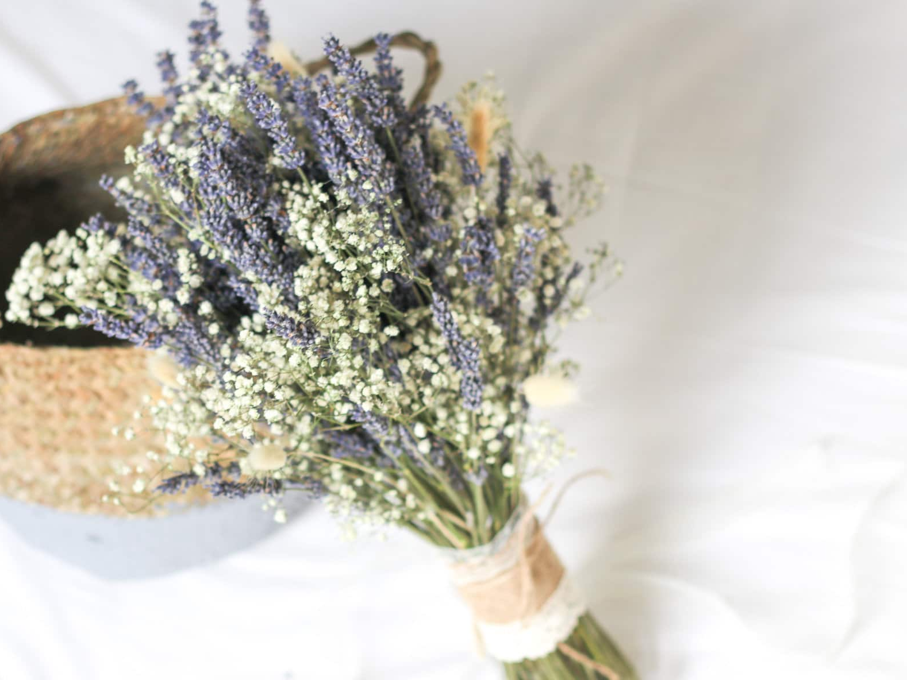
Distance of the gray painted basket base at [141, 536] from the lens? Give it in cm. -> ~95.9 centimeters
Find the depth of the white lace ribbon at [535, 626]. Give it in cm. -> ~87.4 centimeters
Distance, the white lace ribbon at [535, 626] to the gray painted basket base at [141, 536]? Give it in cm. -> ~26.7 centimeters
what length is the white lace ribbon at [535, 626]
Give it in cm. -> ~6.7 centimeters
